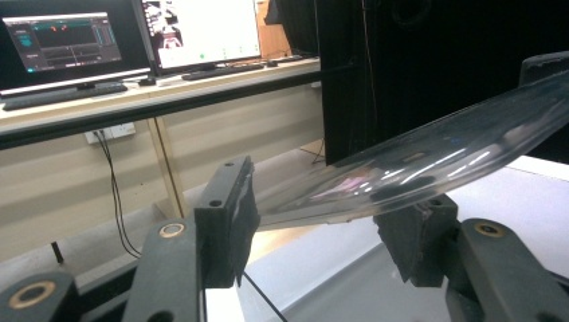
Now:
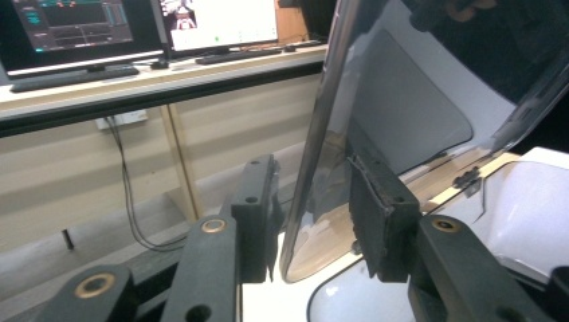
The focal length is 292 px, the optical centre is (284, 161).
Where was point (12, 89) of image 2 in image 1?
[4, 107]
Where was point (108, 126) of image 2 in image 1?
[97, 140]
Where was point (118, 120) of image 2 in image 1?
[107, 134]
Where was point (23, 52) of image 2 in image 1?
[15, 73]
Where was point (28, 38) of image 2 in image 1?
[21, 59]
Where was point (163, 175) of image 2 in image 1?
[151, 186]
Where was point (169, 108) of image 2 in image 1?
[156, 121]
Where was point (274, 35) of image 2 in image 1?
[257, 51]
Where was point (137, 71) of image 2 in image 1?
[126, 88]
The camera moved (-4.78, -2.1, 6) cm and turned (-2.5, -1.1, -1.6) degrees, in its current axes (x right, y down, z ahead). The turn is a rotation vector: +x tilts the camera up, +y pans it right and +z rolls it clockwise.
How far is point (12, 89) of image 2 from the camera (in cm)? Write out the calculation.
In image 1: (4, 107)
Lens distortion: small
Corrected for the turn = (4, 107) rotated by (2.5, 1.1, 1.6) degrees = (14, 87)
Disparity in x = 14 - 12 = 2 px, too small to triangulate
Depth by eye ≈ 106.6 cm
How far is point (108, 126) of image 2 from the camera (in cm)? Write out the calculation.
In image 1: (97, 140)
Lens distortion: small
Corrected for the turn = (97, 140) rotated by (2.5, 1.1, 1.6) degrees = (105, 122)
Disparity in y = 122 - 126 = -4 px, too small to triangulate
Depth by eye ≈ 105.0 cm
